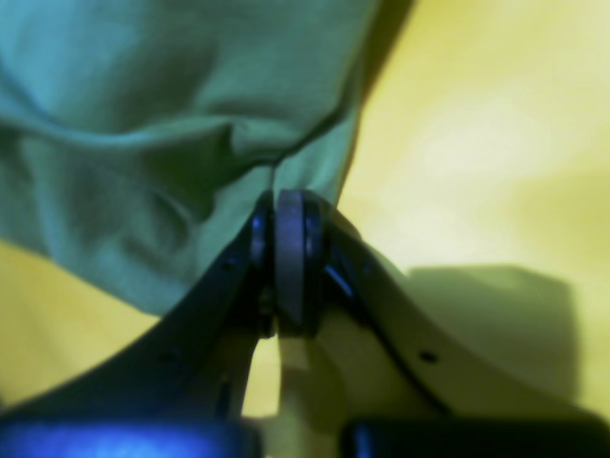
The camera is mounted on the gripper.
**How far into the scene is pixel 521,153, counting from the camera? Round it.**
11 cm

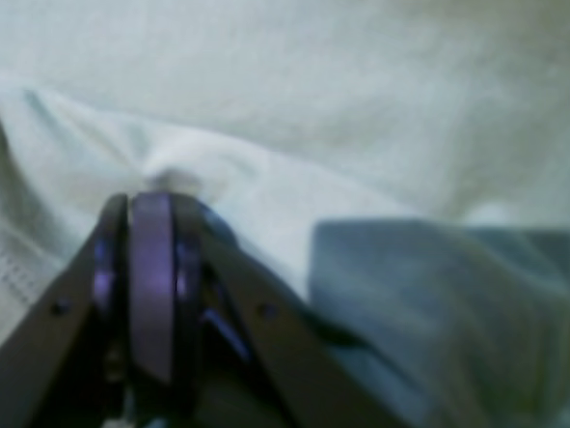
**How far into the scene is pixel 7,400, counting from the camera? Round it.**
6 cm

